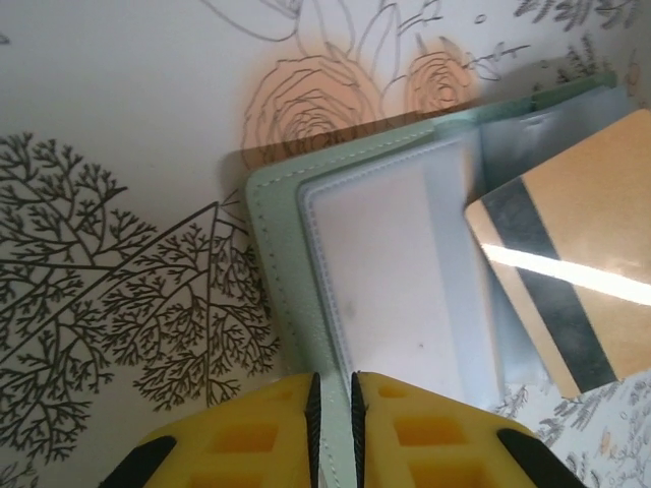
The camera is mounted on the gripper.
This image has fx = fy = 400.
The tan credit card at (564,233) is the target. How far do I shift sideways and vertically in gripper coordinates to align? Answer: 6.7 centimeters to the right; 2.4 centimeters up.
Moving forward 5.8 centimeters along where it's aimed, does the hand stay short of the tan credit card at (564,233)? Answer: Nope.
